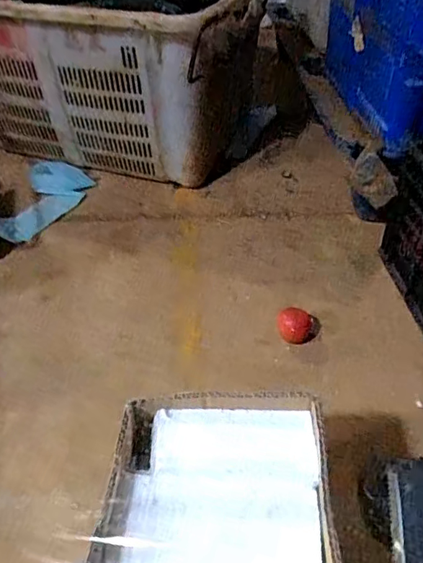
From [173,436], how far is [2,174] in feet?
3.250

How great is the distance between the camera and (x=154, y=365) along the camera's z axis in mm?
813

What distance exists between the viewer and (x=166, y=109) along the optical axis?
39.59 inches

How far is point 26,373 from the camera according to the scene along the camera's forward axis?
2.626 ft

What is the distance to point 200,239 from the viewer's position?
100.8cm

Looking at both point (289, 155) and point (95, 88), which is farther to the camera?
point (289, 155)

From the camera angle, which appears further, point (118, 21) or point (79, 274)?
point (79, 274)

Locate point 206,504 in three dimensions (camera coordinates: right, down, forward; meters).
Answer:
(-0.004, 0.170, 0.378)

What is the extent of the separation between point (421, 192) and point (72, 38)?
67.8 centimetres

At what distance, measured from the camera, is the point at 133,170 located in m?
1.133

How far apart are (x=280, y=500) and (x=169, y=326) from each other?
0.515m

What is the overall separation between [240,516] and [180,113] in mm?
833

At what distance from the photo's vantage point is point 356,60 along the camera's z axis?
3.388ft

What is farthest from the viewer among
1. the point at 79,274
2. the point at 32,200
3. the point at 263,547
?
the point at 32,200

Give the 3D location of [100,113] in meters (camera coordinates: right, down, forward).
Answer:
(-0.231, -0.351, 1.038)

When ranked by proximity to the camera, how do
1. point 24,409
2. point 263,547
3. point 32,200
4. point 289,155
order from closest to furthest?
point 263,547, point 24,409, point 32,200, point 289,155

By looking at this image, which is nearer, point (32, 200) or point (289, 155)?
point (32, 200)

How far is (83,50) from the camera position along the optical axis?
925 millimetres

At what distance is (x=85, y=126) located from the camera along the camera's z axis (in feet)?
3.523

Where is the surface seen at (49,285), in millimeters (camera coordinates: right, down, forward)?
(-302, 7, 924)

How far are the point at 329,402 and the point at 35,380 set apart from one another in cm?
46.1

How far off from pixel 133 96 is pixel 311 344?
0.586 metres

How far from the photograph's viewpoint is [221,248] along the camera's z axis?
0.999 m
